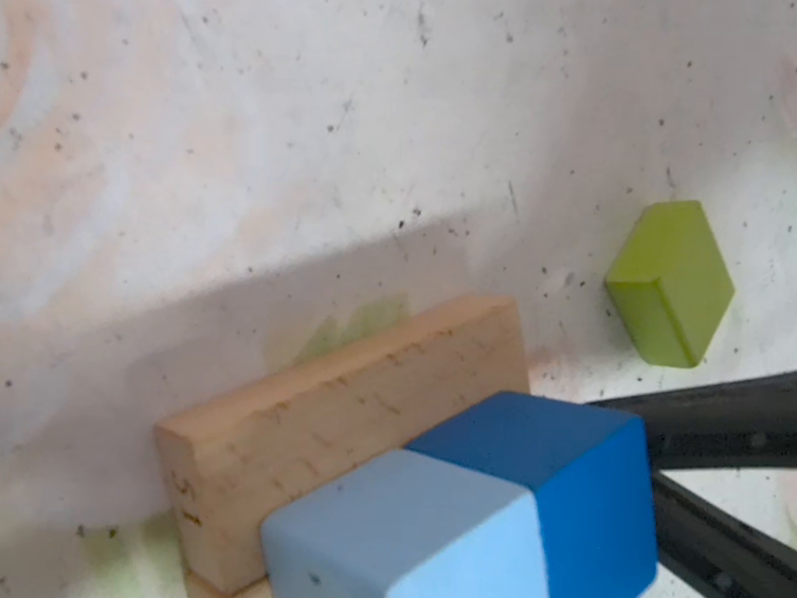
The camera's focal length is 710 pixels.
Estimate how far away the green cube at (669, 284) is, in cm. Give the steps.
Physical size ≈ 4.0 cm
Edge pixels: (642, 215), (699, 361)
Size in the image = √((699 − 642)² + (361 − 215)²) = 157 px
Distance from the camera = focal length × physical size ÷ size in the image = 710 × 4.0 ÷ 157 = 18.1 cm
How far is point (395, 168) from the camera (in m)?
0.14
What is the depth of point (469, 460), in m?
0.12
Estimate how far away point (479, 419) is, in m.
0.13
